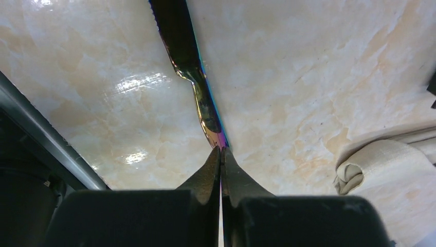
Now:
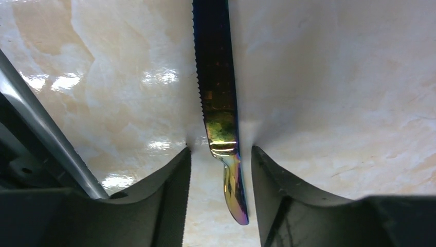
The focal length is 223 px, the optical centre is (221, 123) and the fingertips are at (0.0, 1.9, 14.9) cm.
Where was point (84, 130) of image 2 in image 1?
[36, 75]
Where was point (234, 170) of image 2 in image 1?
[202, 88]
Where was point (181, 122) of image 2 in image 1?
[136, 42]
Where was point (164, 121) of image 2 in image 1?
[119, 43]
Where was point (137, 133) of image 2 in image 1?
[95, 65]
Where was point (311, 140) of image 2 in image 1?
[266, 40]
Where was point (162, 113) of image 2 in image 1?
[115, 34]
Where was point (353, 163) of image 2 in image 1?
[310, 62]
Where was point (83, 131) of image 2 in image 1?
[35, 76]
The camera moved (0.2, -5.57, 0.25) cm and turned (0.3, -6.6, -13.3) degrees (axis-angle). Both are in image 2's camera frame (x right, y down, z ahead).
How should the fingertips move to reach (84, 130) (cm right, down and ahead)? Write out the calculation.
Match in image 1: (36, 75)
Lens distortion: small
With the camera's turn undone = (36, 75) rotated by (-0.3, 6.6, 13.3) degrees = (90, 45)
Disparity in y = 45 − 130 = -85 px
Pixels from centre = 45 − 123 = -78 px
Depth = (focal length × move down − pixels from centre × move ahead) / disparity = (223 × (-5.57) − (-78) × 0.25) / (-85) = (-1242.11 − (-19.5)) / (-85) = -1222.61 / (-85) = 14.4 cm
Right of the camera ≈ -9.0 cm
Down from the camera ≈ 0.5 cm
Offset = (right, down, depth) − fingertips = (-9.0, 0.5, 14.4) − (0.0, 1.9, 14.9) = (-9.0, -1.4, -0.5) cm
Between the fingers? no
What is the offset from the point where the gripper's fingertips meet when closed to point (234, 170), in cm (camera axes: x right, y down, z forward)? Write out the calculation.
Match in image 1: (202, 88)
Lens distortion: small
With the camera's turn undone = (202, 88) rotated by (-0.3, 6.6, 13.3) degrees = (236, 89)
Disparity in y = 89 − 170 = -81 px
Pixels from centre = 89 − 123 = -34 px
Depth = (focal length × move down − pixels from centre × move ahead) / disparity = (223 × (-5.57) − (-34) × 0.25) / (-81) = (-1242.11 − (-8.5)) / (-81) = -1233.61 / (-81) = 15.2 cm
Right of the camera = (x − centre x) × depth / focal length = (234 − 221) × 15.2 / 223 = 0.9 cm
Down from the camera = (y − centre y) × depth / focal length = (170 − 123) × 15.2 / 223 = 3.2 cm
Offset = (right, down, depth) − fingertips = (0.9, 3.2, 15.2) − (0.0, 1.9, 14.9) = (0.9, 1.3, 0.3) cm
Between the fingers? maybe
